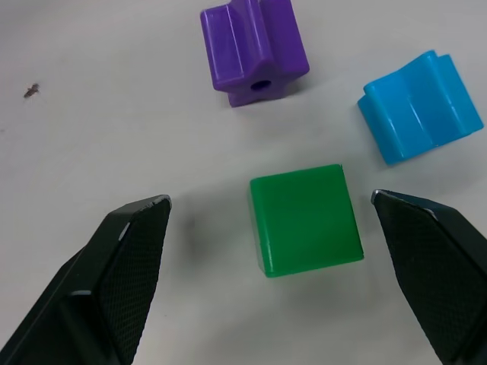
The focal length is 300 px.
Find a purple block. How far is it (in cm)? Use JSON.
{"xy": [255, 49], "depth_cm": 9.0}
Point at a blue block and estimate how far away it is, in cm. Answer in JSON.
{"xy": [418, 105], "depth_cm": 10.0}
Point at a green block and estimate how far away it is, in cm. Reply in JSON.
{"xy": [306, 219], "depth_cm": 8.9}
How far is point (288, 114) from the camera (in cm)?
12.2
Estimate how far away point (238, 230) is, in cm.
11.3
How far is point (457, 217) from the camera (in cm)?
7.0
